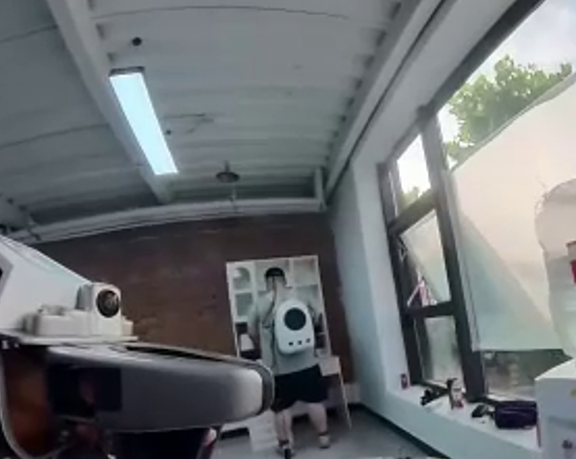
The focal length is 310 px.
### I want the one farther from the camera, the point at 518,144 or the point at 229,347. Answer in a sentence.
Checking the point at 518,144 against the point at 229,347, the farther from the camera turns out to be the point at 229,347.

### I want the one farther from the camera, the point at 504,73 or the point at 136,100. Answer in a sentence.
Checking the point at 504,73 against the point at 136,100, the farther from the camera turns out to be the point at 136,100.

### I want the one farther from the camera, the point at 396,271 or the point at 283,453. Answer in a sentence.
Checking the point at 396,271 against the point at 283,453, the farther from the camera turns out to be the point at 396,271.

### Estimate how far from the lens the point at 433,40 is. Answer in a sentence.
The distance between the lens and the point at 433,40 is 1.71m.

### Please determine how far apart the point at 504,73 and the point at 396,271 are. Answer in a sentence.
The direct distance between the point at 504,73 and the point at 396,271 works out to 1.90m.

